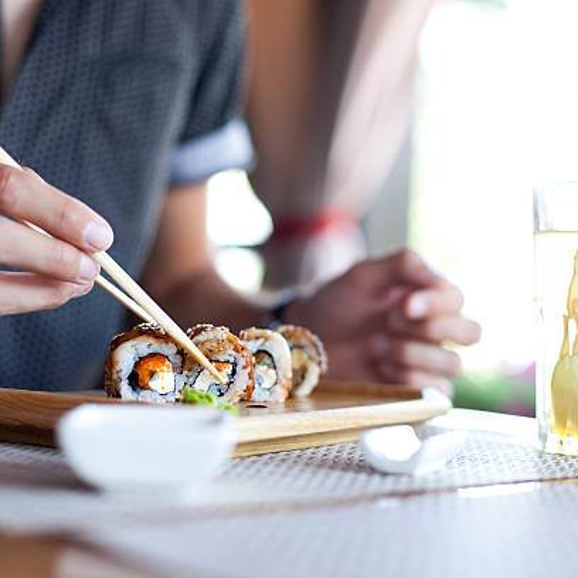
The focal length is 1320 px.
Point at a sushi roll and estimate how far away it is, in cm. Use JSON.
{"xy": [223, 361], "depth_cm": 66.6}
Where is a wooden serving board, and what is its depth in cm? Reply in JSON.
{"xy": [254, 420], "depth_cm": 57.0}
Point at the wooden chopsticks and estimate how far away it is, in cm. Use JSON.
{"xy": [4, 157], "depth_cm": 59.2}
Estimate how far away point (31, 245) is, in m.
0.581
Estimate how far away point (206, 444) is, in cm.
45.8
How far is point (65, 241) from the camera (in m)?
0.587
